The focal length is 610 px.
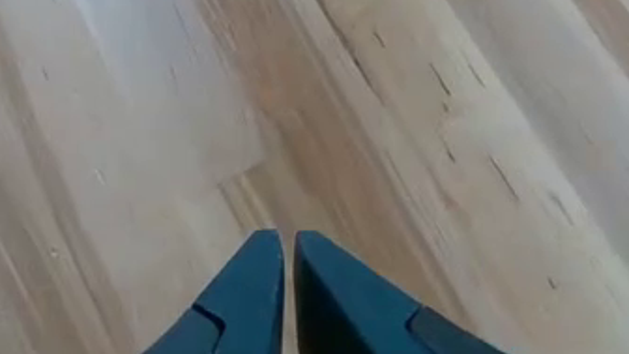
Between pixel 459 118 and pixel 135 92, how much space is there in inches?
4.95

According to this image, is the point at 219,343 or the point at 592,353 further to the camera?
the point at 592,353

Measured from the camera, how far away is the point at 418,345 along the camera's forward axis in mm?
69

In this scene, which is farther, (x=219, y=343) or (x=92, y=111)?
(x=92, y=111)

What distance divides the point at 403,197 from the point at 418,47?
60 millimetres

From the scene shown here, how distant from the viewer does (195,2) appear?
0.24m

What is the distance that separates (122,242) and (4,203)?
0.05m

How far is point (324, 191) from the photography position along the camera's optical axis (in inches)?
9.08

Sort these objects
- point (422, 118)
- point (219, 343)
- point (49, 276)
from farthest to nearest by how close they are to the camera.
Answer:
point (422, 118)
point (49, 276)
point (219, 343)

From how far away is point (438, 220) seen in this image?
0.761ft

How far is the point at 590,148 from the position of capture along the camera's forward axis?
0.24m

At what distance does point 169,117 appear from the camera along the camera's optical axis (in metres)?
0.23

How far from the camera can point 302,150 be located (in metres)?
0.23

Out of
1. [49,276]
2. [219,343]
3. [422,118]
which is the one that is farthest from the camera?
[422,118]

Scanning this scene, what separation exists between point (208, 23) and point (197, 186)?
0.220 feet

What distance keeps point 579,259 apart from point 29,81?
0.718ft

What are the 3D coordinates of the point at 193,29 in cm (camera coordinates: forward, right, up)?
(24.0, -4.9, 6.0)

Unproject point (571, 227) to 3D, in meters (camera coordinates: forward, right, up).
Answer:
(0.235, 0.092, -0.018)

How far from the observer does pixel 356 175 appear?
233 millimetres

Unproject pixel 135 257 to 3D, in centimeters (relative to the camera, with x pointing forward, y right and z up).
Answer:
(22.0, -6.6, -3.0)

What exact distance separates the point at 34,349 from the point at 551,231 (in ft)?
0.63

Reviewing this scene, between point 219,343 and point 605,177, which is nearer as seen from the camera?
point 219,343

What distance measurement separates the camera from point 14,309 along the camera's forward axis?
8.35 inches
